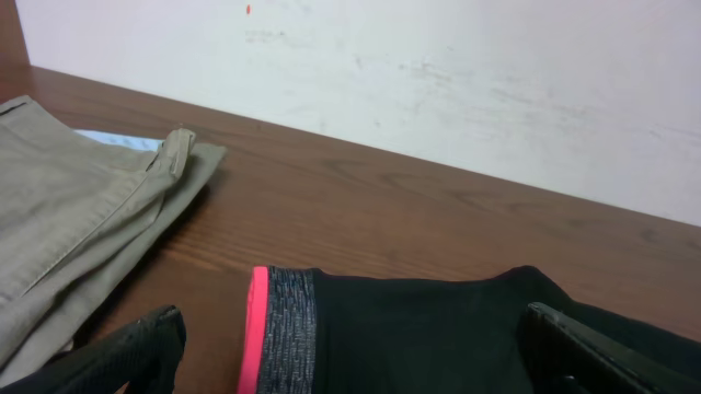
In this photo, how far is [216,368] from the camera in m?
0.243

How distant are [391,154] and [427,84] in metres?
0.127

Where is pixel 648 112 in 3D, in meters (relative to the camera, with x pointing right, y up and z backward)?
(0.464, 0.136, -0.553)

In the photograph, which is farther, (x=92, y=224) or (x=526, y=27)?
(x=526, y=27)

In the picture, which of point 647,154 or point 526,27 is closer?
point 526,27

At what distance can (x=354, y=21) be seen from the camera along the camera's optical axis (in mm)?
521

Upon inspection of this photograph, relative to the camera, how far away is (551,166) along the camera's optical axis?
0.611m

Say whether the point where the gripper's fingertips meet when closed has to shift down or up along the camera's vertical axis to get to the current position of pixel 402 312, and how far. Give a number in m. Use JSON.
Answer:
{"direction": "down", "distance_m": 0.062}

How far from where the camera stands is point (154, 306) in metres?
0.272

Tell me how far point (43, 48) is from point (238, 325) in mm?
625

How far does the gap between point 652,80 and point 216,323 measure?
672 millimetres

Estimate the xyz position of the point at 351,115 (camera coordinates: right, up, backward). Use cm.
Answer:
(-0.5, 13.8, -59.3)

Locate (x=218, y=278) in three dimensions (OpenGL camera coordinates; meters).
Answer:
(-0.118, -0.070, -0.309)

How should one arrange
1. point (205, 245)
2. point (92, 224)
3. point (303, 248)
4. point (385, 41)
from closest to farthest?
point (92, 224)
point (205, 245)
point (303, 248)
point (385, 41)

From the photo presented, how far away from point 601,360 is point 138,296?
1.000ft

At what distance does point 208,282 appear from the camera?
30.2cm

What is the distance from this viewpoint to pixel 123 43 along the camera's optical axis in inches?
22.30

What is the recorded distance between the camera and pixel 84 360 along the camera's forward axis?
61 millimetres

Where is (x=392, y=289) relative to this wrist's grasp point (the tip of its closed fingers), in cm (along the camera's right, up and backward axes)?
(3.6, -4.8, -22.2)

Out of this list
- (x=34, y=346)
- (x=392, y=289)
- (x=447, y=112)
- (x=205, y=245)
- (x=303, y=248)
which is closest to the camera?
(x=34, y=346)

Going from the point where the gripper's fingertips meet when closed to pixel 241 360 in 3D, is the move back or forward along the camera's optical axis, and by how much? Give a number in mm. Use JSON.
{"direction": "forward", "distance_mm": 158}

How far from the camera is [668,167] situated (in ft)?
1.956

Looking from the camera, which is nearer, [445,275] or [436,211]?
[445,275]

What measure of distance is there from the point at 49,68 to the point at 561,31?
0.819 meters

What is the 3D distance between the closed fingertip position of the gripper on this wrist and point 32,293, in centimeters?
21.4

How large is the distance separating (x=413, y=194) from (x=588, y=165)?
334mm

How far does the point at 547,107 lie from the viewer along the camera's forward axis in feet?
1.842
